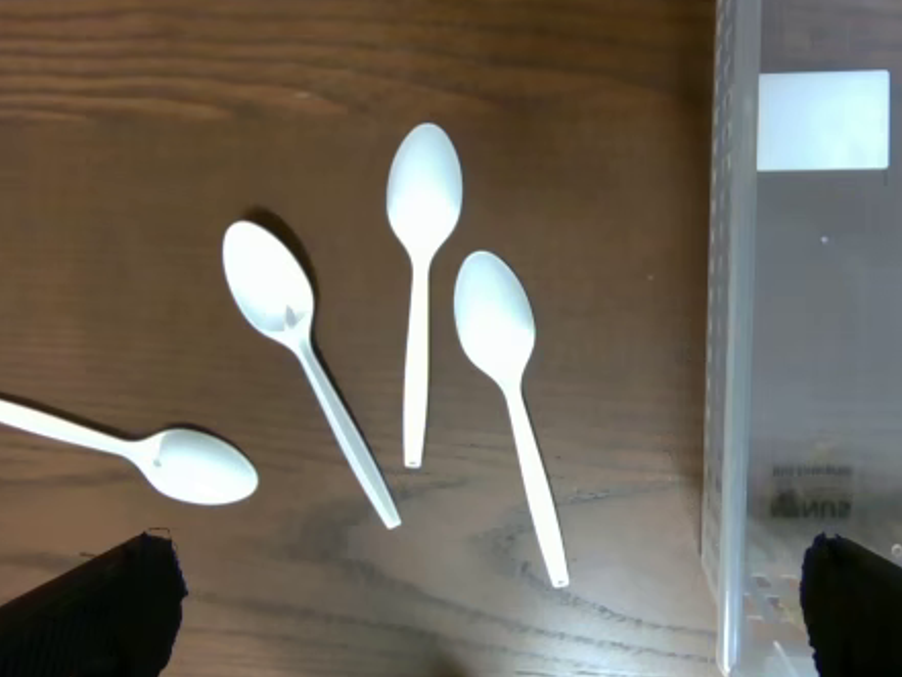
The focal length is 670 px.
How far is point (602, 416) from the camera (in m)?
0.32
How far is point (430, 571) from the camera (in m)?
0.33
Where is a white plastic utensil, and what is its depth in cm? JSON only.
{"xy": [195, 467], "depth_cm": 34.1}
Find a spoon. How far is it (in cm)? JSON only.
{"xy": [271, 289], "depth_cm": 32.5}
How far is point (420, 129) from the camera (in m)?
0.33
